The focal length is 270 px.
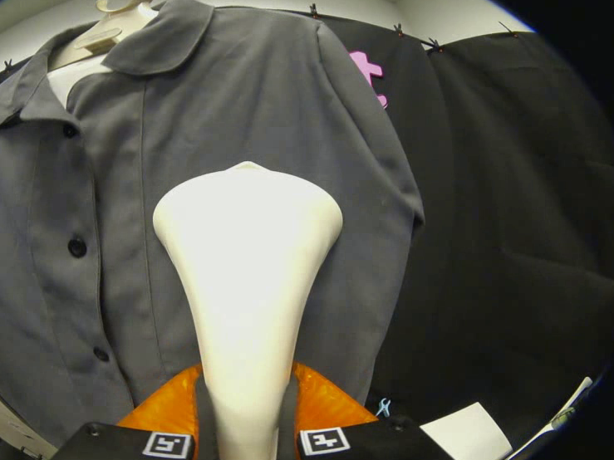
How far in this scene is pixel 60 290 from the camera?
0.13 m

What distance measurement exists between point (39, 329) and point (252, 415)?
204 mm

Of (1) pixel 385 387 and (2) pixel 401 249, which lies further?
(1) pixel 385 387

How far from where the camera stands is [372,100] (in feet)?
0.54

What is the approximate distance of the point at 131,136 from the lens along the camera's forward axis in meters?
0.14

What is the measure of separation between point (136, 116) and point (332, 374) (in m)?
0.24

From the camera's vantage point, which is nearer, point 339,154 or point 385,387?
point 339,154

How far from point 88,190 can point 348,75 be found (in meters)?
0.20

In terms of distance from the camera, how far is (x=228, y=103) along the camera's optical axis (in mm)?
148

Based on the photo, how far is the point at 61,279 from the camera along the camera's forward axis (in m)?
0.13

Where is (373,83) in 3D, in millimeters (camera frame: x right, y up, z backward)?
(270, 598, -825)

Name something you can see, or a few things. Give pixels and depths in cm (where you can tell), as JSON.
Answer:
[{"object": "white sheet", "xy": [468, 435]}, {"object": "black cloth", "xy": [505, 190]}, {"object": "tiny blue clip", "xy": [384, 407], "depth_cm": 107.4}]

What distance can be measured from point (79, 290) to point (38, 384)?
16.5cm

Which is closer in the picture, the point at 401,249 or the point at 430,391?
the point at 401,249

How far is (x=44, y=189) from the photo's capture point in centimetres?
12.2

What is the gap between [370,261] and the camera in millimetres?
162

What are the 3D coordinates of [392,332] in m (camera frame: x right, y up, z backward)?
(0.359, -0.447, -0.974)

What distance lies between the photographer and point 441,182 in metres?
0.92
